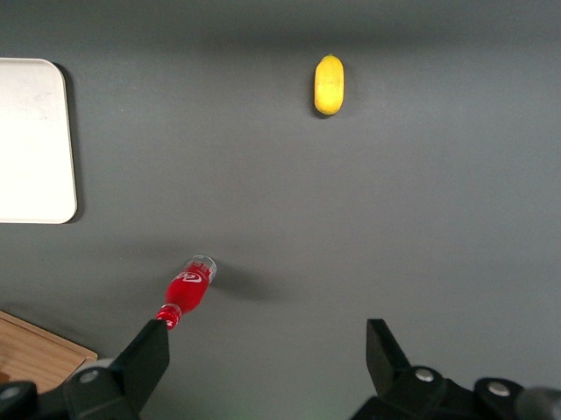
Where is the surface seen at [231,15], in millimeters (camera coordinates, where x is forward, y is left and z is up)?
(534, 84, 311)

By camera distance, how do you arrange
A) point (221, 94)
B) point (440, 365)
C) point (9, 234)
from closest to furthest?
point (221, 94)
point (9, 234)
point (440, 365)

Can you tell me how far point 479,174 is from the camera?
1.927 ft

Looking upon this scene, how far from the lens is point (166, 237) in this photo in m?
0.601

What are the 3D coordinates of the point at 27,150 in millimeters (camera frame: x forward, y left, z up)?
(569, 438, 103)

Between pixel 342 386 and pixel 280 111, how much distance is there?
537 mm

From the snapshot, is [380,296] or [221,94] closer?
[221,94]

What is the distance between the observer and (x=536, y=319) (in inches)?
25.31

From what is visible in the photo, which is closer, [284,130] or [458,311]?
[284,130]

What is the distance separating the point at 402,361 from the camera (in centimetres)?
10.6

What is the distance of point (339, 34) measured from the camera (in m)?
0.541

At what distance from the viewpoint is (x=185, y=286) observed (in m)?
0.476

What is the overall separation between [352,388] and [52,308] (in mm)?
596

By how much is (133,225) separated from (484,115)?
63.5 cm

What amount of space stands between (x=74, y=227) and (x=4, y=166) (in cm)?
15.3

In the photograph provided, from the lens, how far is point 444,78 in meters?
0.556

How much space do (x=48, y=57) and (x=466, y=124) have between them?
70.0 centimetres

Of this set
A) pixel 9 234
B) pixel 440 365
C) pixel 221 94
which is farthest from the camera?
pixel 440 365

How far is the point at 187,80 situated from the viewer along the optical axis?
0.552 m

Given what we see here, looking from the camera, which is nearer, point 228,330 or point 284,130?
point 284,130

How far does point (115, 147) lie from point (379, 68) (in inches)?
18.14

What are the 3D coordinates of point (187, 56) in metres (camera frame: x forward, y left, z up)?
(0.545, 0.158, 0.250)

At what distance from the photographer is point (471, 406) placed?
90 mm
